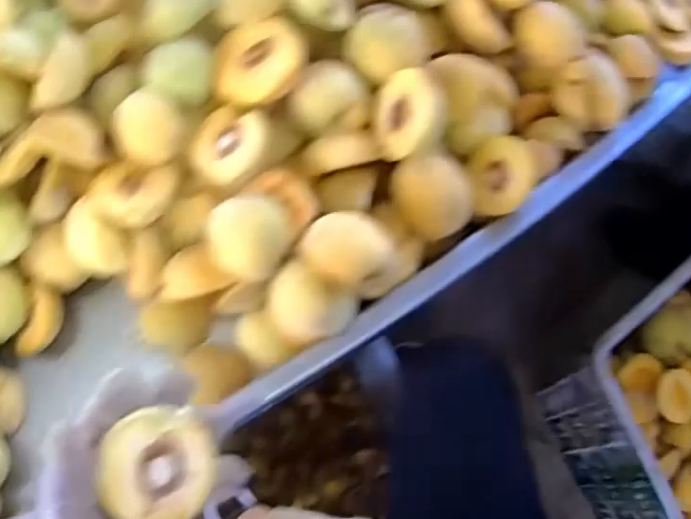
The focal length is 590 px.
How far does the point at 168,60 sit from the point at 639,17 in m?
0.49

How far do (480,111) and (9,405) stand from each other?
0.49 meters

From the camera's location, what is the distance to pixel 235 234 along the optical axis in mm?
435

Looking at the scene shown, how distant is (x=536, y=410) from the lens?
2.856 ft

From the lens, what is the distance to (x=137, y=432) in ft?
0.91

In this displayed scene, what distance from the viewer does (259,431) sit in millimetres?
797

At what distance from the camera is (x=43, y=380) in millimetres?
494

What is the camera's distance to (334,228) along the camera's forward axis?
0.42 m

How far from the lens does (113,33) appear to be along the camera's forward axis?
0.45m

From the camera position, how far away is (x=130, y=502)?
0.27 m

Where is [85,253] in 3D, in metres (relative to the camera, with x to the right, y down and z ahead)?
(-0.214, -0.006, 0.450)

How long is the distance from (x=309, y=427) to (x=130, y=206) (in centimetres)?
49.1

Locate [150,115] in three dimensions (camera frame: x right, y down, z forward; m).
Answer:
(-0.155, -0.120, 0.451)

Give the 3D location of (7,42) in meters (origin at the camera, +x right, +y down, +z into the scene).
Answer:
(-0.266, -0.187, 0.400)

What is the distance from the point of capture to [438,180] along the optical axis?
17.95 inches

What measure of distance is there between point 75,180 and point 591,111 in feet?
1.56
